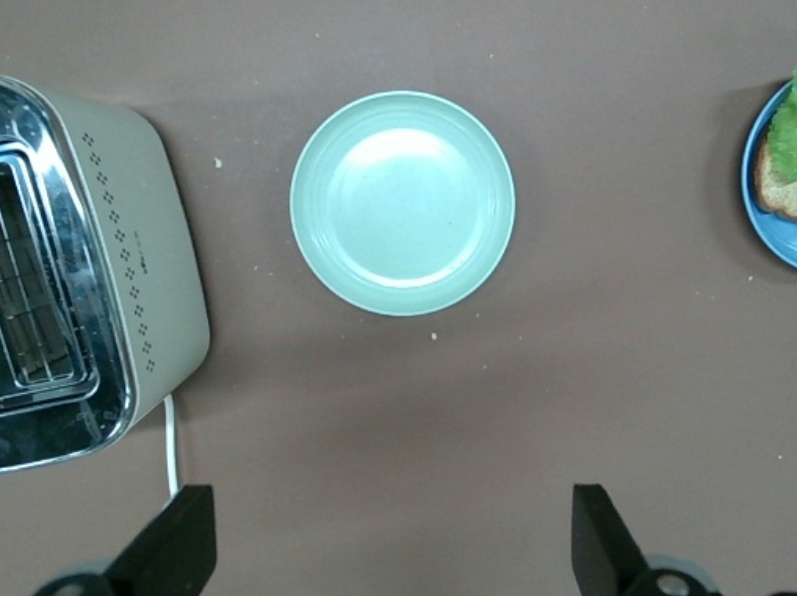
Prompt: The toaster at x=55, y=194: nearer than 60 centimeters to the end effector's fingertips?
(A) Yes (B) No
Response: A

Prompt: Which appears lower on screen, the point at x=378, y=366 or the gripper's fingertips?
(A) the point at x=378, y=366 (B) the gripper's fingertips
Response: B

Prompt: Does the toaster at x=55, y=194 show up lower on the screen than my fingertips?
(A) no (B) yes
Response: A

